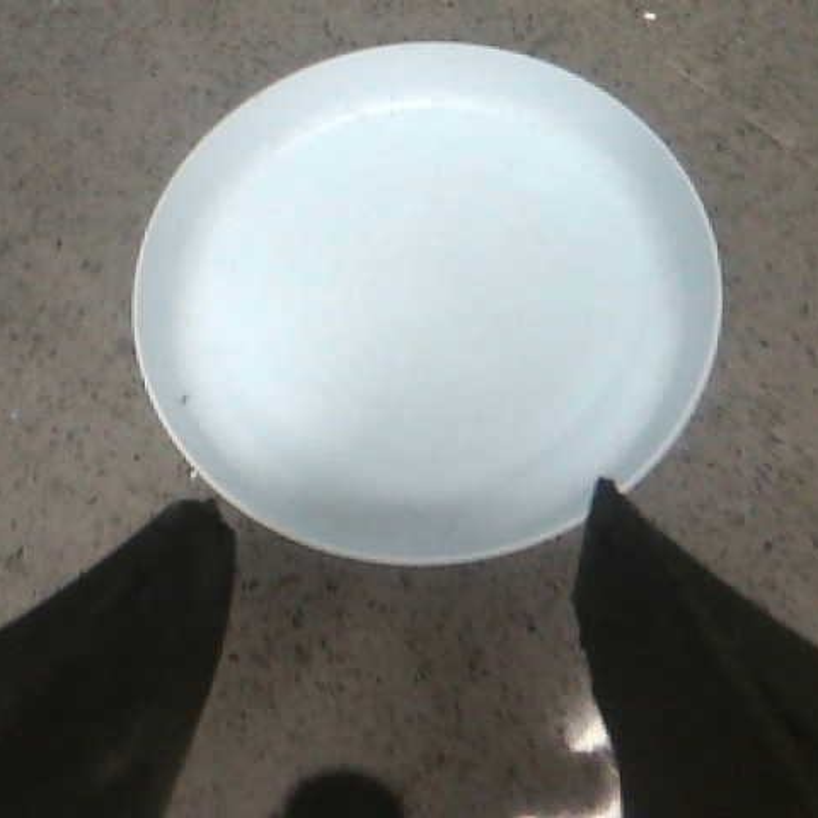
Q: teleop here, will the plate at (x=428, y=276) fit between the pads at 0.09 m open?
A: no
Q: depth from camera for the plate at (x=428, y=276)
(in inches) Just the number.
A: 11.1
